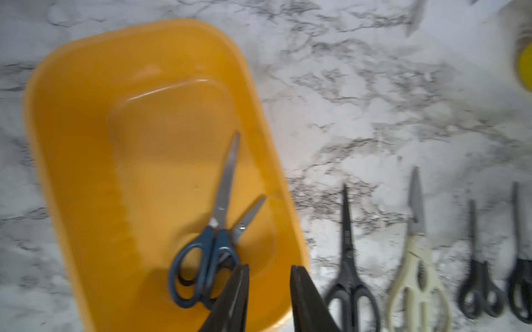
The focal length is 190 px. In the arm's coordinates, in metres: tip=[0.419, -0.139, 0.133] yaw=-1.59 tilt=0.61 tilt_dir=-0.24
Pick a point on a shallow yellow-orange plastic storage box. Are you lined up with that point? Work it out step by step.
Shallow yellow-orange plastic storage box: at (141, 98)
Going straight down, the gripper lands at: (252, 231)
Error right in the image ≈ -0.123 m
Error up in the image ≈ 0.135 m
Image right, in the arm's axes = (cos(yaw), sin(yaw)) = (cos(-1.59), sin(-1.59)) = (-0.019, -1.000)
Image up, in the arm's axes = (-sin(yaw), cos(yaw)) = (1.000, -0.019)
Move = error right · image right + error up · image up = -0.123 · (-0.019, -1.000) + 0.135 · (1.000, -0.019) = (0.137, 0.120) m
Target = tip + move = (0.419, -0.139) + (0.137, 0.120) = (0.556, -0.019) m
Length of the move = √(0.137² + 0.120²) = 0.182 m
Lined up (within 0.02 m)? 0.182 ≥ 0.02, so no
